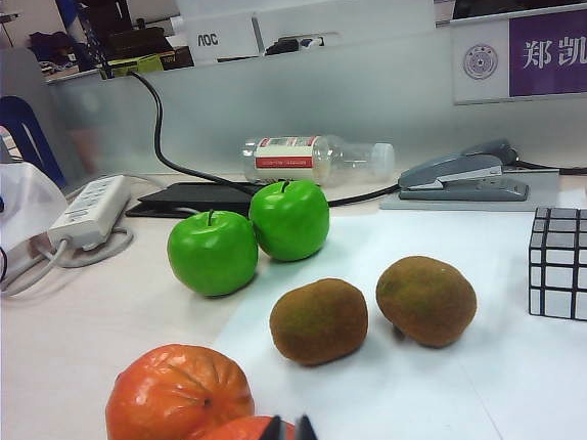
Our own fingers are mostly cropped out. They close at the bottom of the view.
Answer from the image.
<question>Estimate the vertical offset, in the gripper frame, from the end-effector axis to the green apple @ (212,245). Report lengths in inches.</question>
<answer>5.1 in down.</answer>
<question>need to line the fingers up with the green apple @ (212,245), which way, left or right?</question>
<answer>Left.</answer>
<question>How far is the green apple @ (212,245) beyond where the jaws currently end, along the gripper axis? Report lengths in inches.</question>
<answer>10.9 in forward.</answer>
